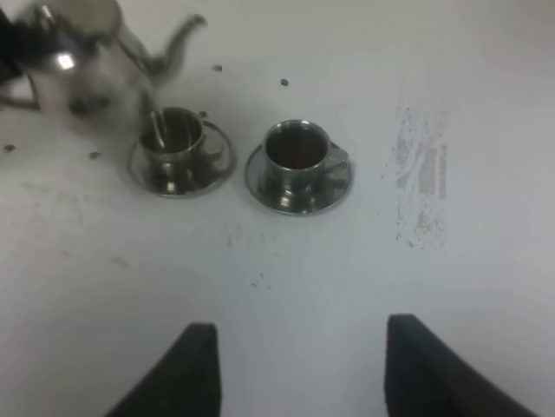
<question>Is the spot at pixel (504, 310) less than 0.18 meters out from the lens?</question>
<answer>No.</answer>
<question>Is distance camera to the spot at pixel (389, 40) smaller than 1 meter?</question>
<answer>Yes.</answer>
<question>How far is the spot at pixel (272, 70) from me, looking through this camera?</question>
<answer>0.559 meters.</answer>
